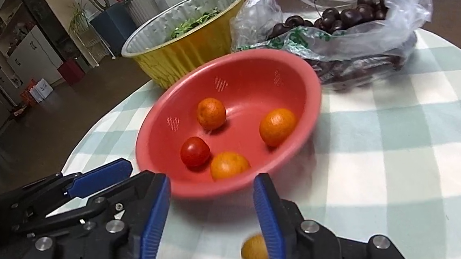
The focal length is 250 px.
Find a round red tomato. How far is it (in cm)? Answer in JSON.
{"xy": [195, 153], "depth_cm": 26.2}
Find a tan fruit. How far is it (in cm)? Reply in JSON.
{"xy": [254, 249], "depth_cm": 16.3}
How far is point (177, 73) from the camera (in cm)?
37.0
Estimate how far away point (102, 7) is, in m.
2.34
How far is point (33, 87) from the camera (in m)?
3.18
